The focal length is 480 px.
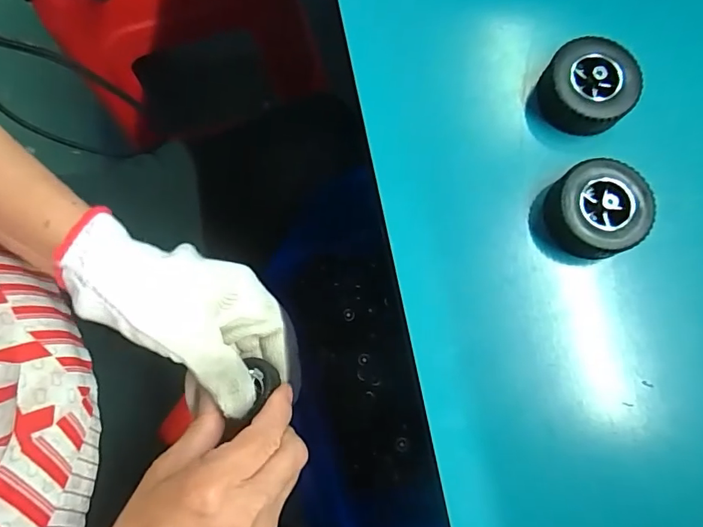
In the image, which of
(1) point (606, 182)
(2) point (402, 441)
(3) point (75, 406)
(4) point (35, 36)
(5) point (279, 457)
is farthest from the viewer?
(2) point (402, 441)

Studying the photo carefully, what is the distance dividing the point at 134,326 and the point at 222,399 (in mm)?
62

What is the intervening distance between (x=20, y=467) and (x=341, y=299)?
67.8 centimetres

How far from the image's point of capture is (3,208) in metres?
0.255

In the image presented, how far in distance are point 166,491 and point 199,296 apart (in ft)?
0.325

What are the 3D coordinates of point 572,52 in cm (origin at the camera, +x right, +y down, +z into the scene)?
(9.3, -8.8, 20.2)

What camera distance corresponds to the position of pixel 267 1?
56.2 centimetres

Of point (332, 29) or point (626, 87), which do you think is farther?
point (332, 29)

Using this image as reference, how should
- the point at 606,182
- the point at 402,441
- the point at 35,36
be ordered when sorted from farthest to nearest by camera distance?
the point at 402,441
the point at 35,36
the point at 606,182

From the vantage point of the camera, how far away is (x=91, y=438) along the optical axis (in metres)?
0.285

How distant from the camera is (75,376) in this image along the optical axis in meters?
0.282

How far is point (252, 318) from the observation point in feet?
0.938

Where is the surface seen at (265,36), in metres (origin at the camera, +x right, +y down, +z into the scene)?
(-0.107, -0.283, 0.599)

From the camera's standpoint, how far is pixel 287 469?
249 mm

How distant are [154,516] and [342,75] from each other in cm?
51.3

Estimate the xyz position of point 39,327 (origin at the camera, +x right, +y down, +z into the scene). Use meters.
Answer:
(-0.179, 0.037, 0.275)

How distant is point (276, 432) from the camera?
254 millimetres

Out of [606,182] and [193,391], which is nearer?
[606,182]

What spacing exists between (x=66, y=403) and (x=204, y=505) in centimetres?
11.1

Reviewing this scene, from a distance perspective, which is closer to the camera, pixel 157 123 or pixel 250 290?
pixel 250 290

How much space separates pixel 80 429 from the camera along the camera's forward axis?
0.276 m

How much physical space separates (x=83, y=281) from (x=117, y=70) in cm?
45.0

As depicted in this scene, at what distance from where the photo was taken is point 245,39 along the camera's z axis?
602mm
